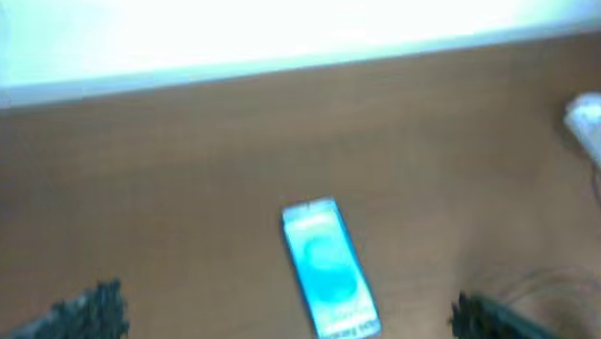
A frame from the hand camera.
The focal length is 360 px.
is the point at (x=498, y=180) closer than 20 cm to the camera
No.
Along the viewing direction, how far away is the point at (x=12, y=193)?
45.7 cm.
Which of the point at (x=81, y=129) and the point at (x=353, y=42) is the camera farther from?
The point at (x=353, y=42).
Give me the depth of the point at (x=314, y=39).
58.7 cm.
